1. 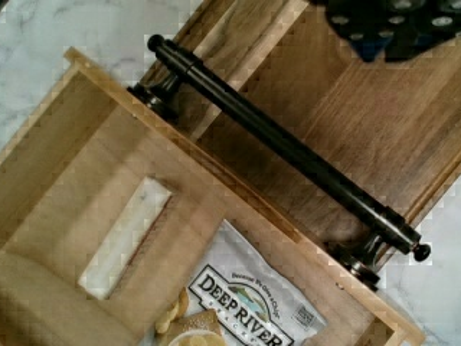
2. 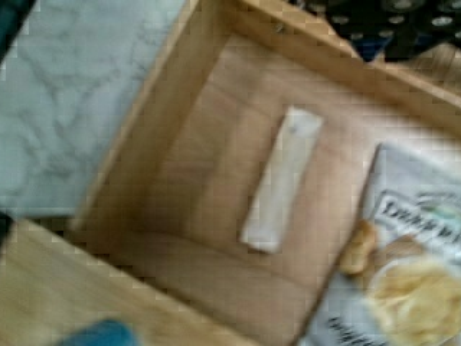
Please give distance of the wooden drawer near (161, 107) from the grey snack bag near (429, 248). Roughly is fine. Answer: approx. 230 mm
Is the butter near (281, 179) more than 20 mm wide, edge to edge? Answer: yes
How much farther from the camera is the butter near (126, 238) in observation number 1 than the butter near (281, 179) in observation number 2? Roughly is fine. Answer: 57 mm
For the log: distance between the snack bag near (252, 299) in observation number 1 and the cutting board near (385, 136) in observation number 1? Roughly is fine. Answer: approx. 199 mm
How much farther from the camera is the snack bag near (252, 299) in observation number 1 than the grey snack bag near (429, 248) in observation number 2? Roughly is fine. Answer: 58 mm
